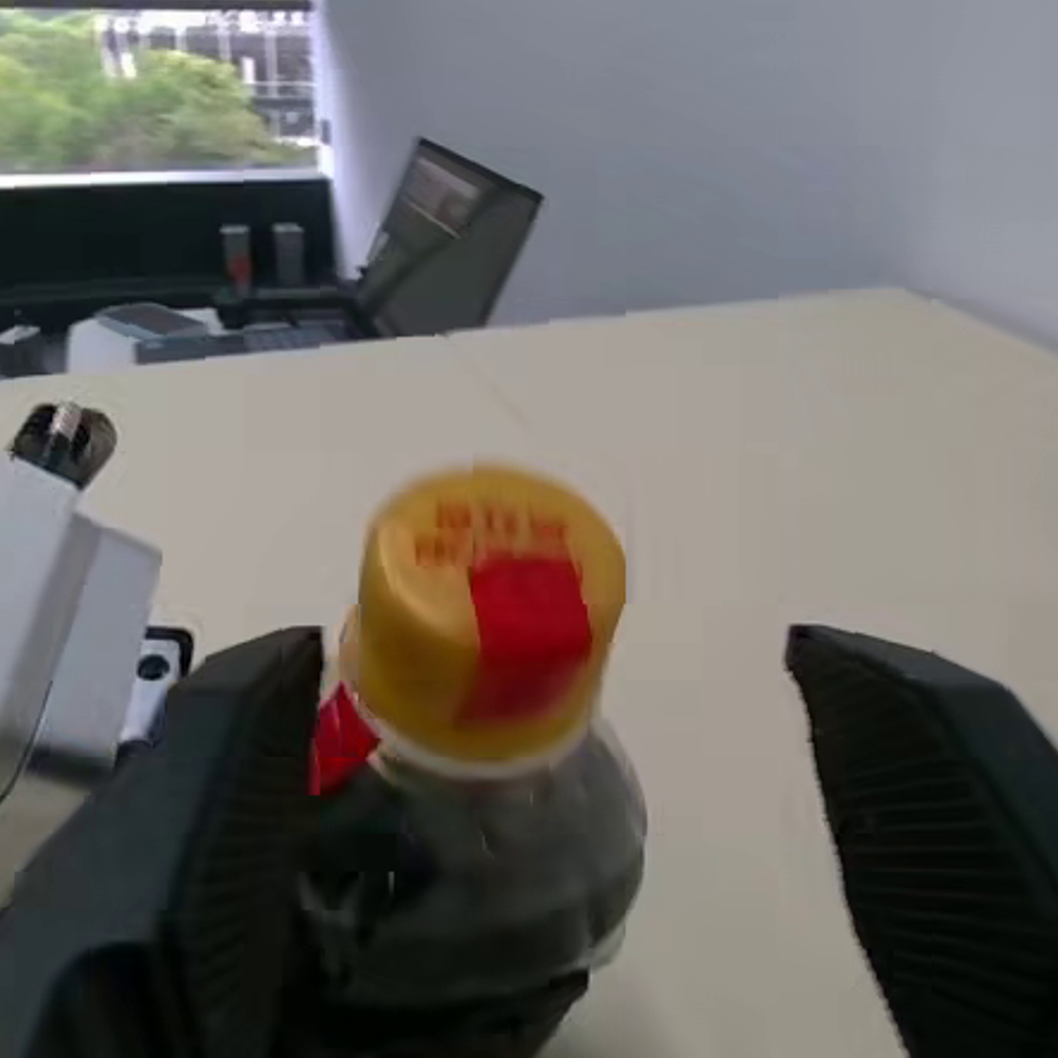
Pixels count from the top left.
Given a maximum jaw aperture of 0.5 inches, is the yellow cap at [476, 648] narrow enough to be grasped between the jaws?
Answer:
No.
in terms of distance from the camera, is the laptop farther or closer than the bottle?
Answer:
Farther.
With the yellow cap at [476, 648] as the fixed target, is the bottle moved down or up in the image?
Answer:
Up.
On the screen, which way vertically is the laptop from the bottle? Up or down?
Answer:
Up.
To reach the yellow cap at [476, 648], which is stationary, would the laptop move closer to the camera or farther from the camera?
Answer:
Closer.
